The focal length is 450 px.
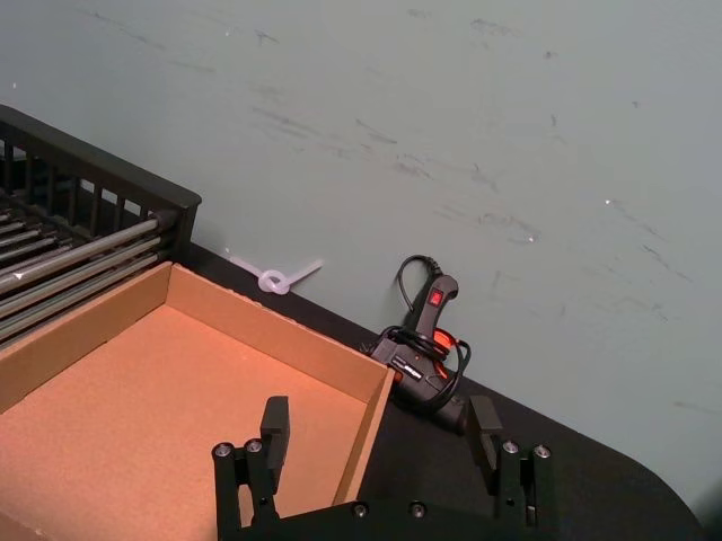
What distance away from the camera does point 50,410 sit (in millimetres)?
251

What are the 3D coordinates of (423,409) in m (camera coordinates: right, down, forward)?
(0.047, 0.105, 0.352)

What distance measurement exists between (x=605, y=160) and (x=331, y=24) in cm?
23.7

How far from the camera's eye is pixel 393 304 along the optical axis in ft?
1.386

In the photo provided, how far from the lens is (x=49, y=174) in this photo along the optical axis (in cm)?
36.3

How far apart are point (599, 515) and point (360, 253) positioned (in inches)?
11.19

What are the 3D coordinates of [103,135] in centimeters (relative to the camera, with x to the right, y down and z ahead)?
(-27.2, -14.8, 46.0)

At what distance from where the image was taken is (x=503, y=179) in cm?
35.3

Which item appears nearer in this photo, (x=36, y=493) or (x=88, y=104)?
(x=36, y=493)

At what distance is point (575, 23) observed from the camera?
304 mm

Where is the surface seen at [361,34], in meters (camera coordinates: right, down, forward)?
(-0.002, -0.191, 0.348)

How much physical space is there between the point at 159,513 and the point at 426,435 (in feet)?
0.634

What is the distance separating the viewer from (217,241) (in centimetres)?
46.2

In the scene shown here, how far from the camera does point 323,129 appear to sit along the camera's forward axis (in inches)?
15.09

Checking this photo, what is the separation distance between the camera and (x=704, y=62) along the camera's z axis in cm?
29.1

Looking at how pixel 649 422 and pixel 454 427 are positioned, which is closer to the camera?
pixel 454 427

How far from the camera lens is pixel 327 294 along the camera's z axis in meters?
0.441

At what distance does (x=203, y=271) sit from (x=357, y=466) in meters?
0.262

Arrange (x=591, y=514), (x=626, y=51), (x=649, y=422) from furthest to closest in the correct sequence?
(x=649, y=422) → (x=591, y=514) → (x=626, y=51)

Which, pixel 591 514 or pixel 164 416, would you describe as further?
pixel 591 514

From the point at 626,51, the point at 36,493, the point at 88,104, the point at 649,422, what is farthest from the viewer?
the point at 88,104

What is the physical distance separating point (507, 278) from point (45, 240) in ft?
1.270

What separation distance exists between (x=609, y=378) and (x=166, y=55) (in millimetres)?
493
